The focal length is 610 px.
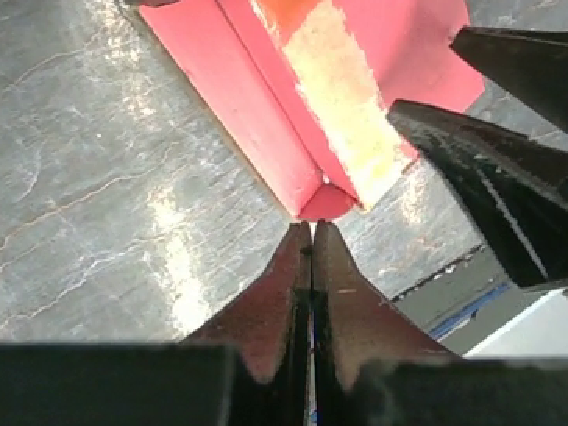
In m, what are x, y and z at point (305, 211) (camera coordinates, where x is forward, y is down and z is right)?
(0.274, -0.001, 0.010)

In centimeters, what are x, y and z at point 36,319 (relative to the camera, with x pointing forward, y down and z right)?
(23.2, 3.8, -9.0)

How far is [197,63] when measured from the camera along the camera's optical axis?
0.201 metres

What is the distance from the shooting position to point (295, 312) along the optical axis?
91mm

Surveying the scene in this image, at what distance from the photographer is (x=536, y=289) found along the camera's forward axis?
0.674 feet

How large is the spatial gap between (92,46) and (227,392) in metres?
0.172

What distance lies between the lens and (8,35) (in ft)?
0.559

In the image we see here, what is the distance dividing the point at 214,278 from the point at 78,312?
0.193ft

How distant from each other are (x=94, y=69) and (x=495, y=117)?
229 millimetres

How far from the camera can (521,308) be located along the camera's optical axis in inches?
19.75

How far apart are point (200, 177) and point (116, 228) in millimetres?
36

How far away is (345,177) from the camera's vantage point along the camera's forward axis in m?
0.249

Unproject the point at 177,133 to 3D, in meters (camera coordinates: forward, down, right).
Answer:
(0.221, -0.029, -0.038)

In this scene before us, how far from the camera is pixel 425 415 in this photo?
3.2cm

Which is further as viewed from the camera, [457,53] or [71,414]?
[457,53]

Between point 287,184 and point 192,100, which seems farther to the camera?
point 287,184

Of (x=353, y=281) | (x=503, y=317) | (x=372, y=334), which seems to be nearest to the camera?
(x=372, y=334)

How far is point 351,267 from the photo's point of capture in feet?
0.368

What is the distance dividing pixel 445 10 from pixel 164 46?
108mm

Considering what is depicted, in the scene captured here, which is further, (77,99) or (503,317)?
(503,317)

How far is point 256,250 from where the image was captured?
281mm

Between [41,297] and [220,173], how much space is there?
78mm

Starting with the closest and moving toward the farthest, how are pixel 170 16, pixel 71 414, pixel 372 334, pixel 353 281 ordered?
1. pixel 71 414
2. pixel 372 334
3. pixel 353 281
4. pixel 170 16
